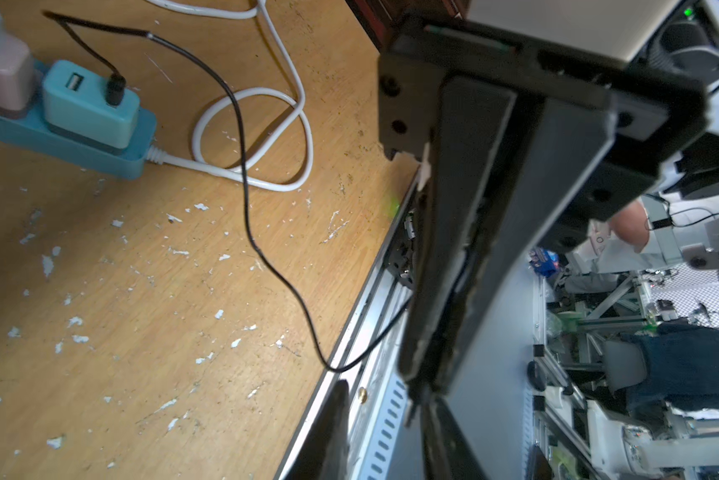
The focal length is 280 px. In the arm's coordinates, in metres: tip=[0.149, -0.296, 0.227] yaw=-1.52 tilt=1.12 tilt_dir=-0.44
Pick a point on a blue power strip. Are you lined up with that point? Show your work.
Blue power strip: pixel (124, 165)
Where the gripper would land if lowered straight down: (201, 382)
Offset right in the picture ≈ -0.095 m
Offset up in the picture ≈ 0.142 m
Picture right, in the arm's axes = (cos(yaw), sin(yaw)) = (cos(-1.52), sin(-1.52)) = (0.051, -0.999)
Picture up, in the arm's axes = (-sin(yaw), cos(yaw)) = (0.999, 0.051)
Move = offset right · picture right + offset up · picture up = -0.095 · (0.051, -0.999) + 0.142 · (0.999, 0.051) = (0.137, 0.102) m
Goal = tip + move = (0.149, -0.296) + (0.137, 0.102) = (0.286, -0.194) m
Distance to move = √(0.137² + 0.102²) = 0.171 m
Lined up (within 0.02 m)? 0.171 ≥ 0.02, so no
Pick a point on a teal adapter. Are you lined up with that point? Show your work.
Teal adapter: pixel (79, 114)
Where the gripper would land if lowered straight down: (201, 382)
Offset right in the picture ≈ -0.119 m
Offset up in the picture ≈ 0.141 m
Picture right, in the arm's axes = (cos(yaw), sin(yaw)) = (cos(-1.52), sin(-1.52)) = (0.051, -0.999)
Picture up, in the arm's axes = (-sin(yaw), cos(yaw)) = (0.999, 0.051)
Move = offset right · picture right + offset up · picture up = -0.119 · (0.051, -0.999) + 0.141 · (0.999, 0.051) = (0.135, 0.126) m
Goal = tip + move = (0.149, -0.296) + (0.135, 0.126) = (0.284, -0.170) m
Distance to move = √(0.135² + 0.126²) = 0.185 m
Lined up (within 0.02 m)? 0.185 ≥ 0.02, so no
